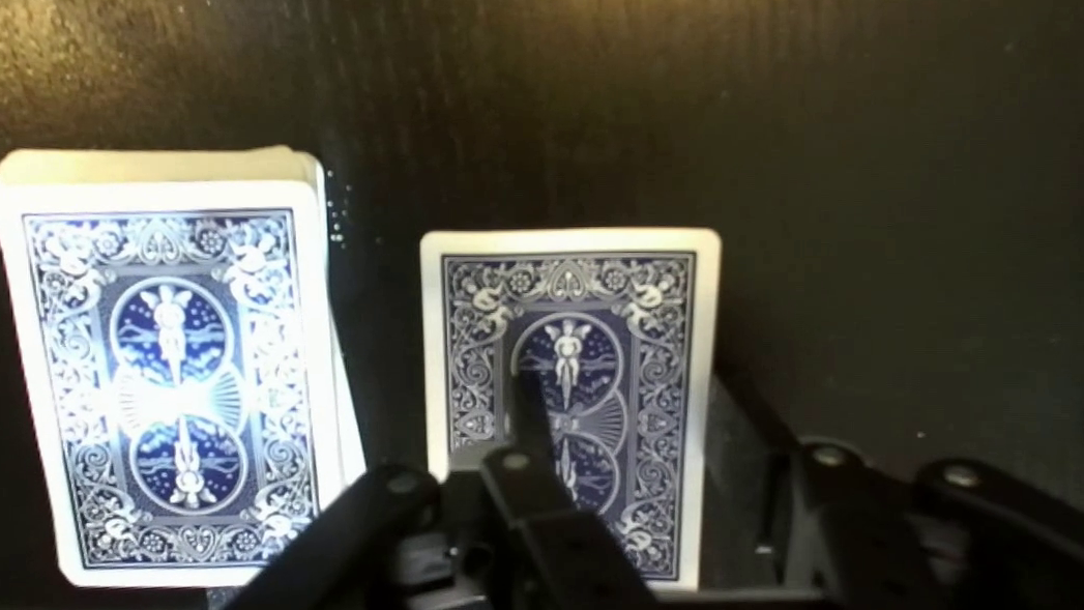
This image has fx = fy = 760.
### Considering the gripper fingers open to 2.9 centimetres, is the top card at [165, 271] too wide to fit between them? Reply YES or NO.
YES

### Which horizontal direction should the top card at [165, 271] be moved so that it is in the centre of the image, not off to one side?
right

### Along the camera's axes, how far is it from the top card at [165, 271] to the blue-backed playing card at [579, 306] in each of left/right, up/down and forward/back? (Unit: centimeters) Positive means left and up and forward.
[-9, -1, 1]

